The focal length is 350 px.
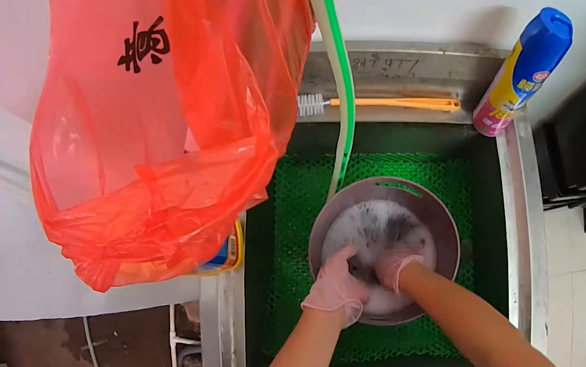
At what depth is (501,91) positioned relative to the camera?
17.59 inches

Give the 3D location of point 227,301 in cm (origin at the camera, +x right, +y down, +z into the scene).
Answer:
(-11.3, 19.1, 54.1)

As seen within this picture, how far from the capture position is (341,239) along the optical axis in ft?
2.017

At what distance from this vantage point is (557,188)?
66.2 cm

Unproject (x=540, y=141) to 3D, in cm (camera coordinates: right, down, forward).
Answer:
(61.8, -11.2, 70.4)

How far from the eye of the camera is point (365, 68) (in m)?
0.514

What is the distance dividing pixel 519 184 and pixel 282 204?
0.505 m

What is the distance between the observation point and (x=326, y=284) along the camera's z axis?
439 millimetres

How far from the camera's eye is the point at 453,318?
343mm

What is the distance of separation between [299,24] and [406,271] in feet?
1.231

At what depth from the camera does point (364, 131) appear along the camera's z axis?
697 millimetres

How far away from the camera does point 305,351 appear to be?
37.4cm

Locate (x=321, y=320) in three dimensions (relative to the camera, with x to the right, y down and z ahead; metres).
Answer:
(0.032, 0.170, 0.406)

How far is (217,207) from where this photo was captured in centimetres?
13.5
